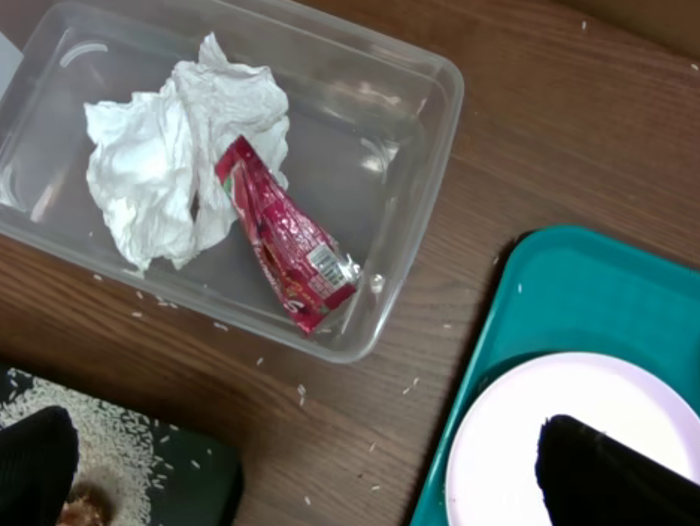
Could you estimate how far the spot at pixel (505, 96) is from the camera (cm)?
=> The spot at pixel (505, 96) sits about 40.5 cm away.
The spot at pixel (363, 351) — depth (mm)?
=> The camera is 306 mm from the spot at pixel (363, 351).
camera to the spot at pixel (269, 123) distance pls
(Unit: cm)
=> Roughly 35.3 cm.
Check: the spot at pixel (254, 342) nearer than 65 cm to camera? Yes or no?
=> yes
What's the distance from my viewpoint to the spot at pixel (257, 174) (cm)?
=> The depth is 33.0 cm.
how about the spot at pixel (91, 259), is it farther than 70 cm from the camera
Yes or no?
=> no
